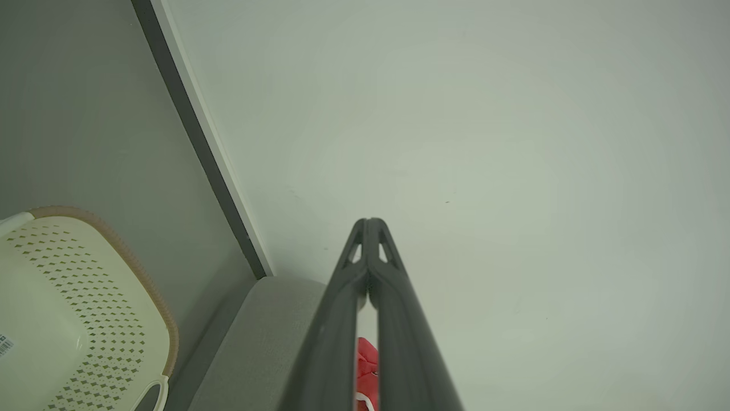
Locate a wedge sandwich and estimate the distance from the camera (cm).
I don't see any wedge sandwich in this image.
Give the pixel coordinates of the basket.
73,319
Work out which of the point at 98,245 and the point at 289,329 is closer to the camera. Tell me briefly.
I'd say the point at 98,245.
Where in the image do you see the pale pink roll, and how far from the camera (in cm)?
No pale pink roll in view, so I can't say.
